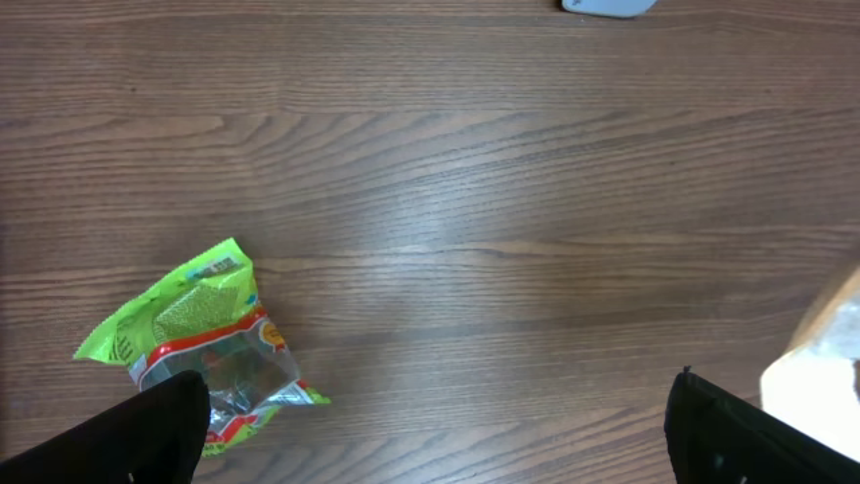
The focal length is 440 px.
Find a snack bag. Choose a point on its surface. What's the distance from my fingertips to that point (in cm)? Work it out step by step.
Where the fingertips would meet: pixel (427, 398), depth ≈ 9.5 cm
Snack bag: pixel (195, 327), depth ≈ 30.8 cm
Forward = object depth − fingertip depth = 30.8 − 9.5 = 21.3 cm
Right of the fingertips ≈ -16.7 cm
Down from the fingertips ≈ 2.6 cm
Distance = √(forward² + right² + down²) = √(21.3² + (-16.7)² + 2.6²) = 27.2 cm
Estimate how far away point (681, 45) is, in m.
0.434
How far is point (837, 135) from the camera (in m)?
0.456
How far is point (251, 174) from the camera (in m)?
0.368
